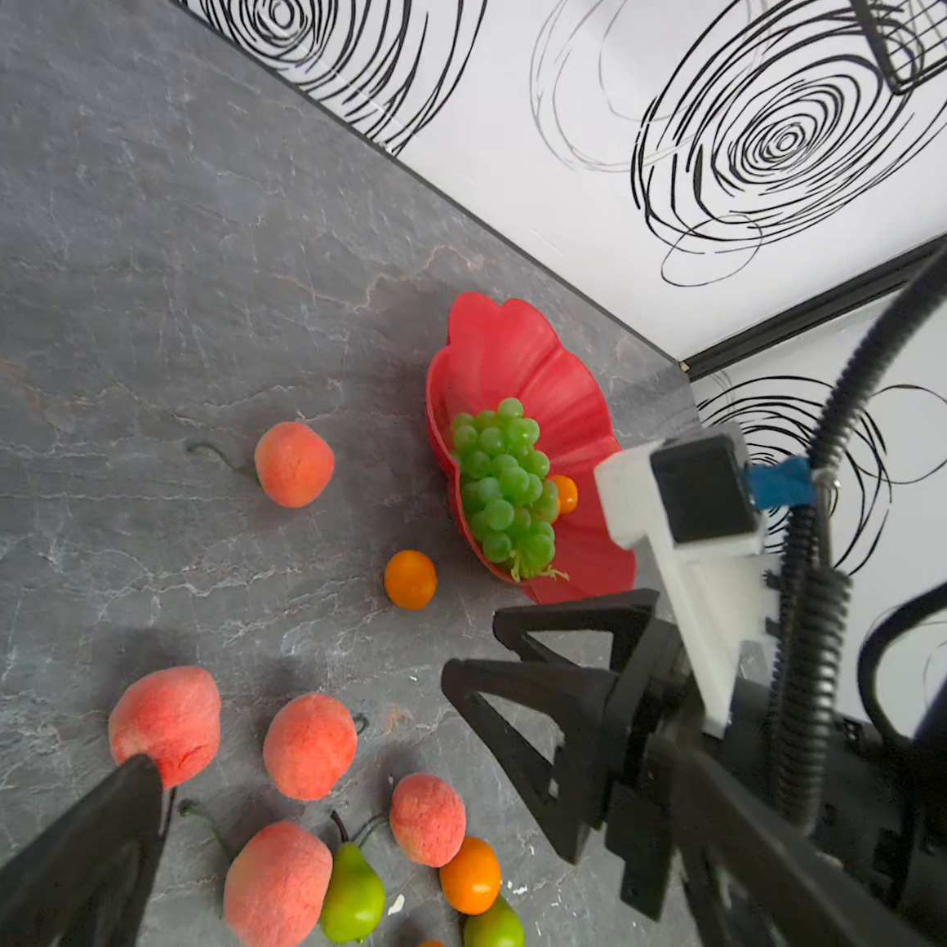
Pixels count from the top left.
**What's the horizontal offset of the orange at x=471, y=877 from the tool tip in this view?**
Something like 3 centimetres to the right.

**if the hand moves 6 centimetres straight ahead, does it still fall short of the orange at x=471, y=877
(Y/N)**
Y

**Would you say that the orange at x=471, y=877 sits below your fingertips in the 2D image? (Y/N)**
Y.

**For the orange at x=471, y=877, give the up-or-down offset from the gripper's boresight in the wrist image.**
Around 22 centimetres down, I think.

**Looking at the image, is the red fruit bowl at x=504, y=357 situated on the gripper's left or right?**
My answer: right.

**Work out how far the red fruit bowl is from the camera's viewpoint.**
The camera is 48 centimetres from the red fruit bowl.

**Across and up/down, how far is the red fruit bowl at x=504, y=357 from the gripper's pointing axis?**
To center the red fruit bowl at x=504, y=357 on the tool axis, the gripper moves 8 centimetres to the right and 5 centimetres down.

